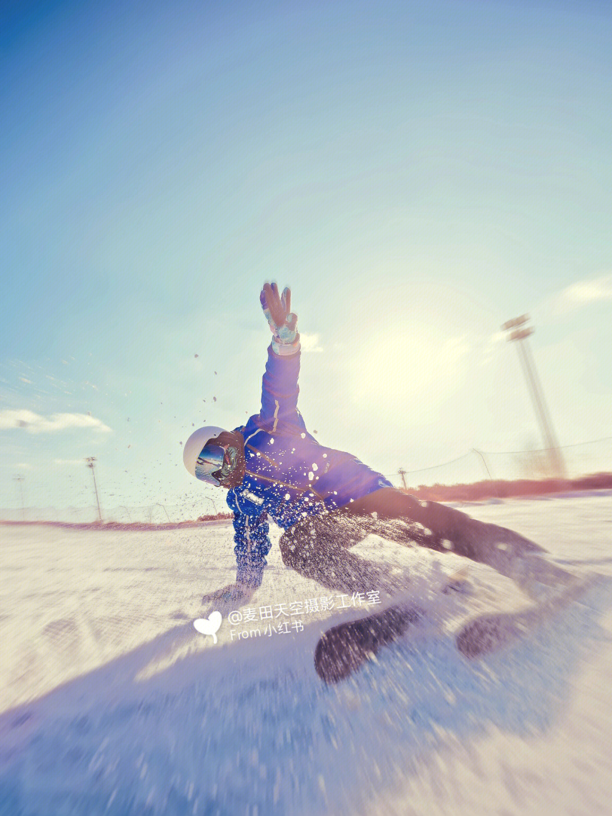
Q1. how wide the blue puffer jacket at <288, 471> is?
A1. About 0.65 metres.

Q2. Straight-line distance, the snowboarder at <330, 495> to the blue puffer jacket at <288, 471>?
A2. About 0.21 metres.

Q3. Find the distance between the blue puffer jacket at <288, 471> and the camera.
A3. About 1.78 metres.

